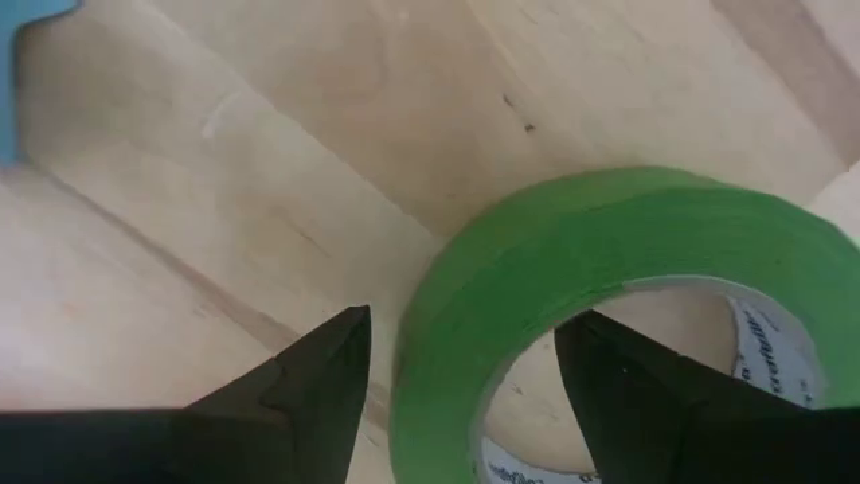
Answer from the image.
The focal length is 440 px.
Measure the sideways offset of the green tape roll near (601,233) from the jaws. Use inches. 0.9 inches right
